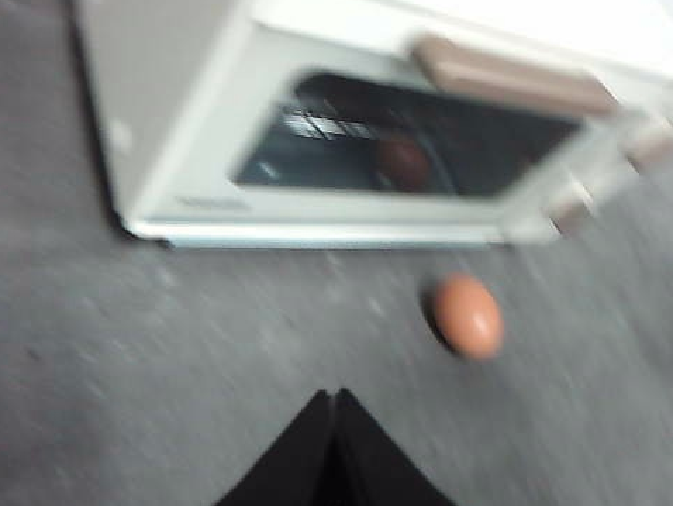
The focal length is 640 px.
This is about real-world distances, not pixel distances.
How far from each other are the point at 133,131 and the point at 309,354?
0.17 meters

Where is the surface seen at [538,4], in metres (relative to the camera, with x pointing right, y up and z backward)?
(0.103, 0.127, -0.329)

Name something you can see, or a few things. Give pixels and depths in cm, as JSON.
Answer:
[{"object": "counter", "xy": [44, 408], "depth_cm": 29.9}]

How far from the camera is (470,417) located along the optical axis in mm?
432

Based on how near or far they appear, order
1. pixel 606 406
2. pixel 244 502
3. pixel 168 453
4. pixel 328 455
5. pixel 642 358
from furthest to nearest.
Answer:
pixel 642 358 > pixel 606 406 > pixel 168 453 > pixel 328 455 > pixel 244 502

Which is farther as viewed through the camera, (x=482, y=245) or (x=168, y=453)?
(x=482, y=245)

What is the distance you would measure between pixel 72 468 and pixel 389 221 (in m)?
0.25

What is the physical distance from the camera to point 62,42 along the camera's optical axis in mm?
438

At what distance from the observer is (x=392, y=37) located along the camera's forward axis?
278 millimetres

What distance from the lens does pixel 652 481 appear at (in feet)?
1.60

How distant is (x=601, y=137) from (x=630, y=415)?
23.4 cm

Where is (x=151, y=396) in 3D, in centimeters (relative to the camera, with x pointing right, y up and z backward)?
(-9.5, -7.4, -32.9)

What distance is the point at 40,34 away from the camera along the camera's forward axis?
43.3 cm

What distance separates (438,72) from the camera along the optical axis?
0.27 metres

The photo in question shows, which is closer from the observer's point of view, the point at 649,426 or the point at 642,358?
the point at 649,426

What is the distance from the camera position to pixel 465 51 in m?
0.29

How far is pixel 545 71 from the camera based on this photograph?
0.32m

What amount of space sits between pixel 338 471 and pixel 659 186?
0.83 metres
